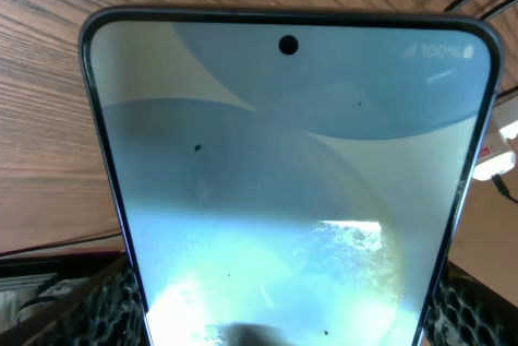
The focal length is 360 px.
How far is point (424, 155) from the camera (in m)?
0.072
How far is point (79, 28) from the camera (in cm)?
14.6
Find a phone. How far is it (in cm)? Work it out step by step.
Position in the image: (292, 121)
Edge pixels: (108, 175), (469, 177)
Span in pixels = √((469 − 108)² + (177 − 175)²) = 361 px
Real span ≈ 7.6 cm
Depth = focal length × real span / span in pixels = 360 × 7.6 / 361 = 7.6 cm
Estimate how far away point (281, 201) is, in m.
0.078
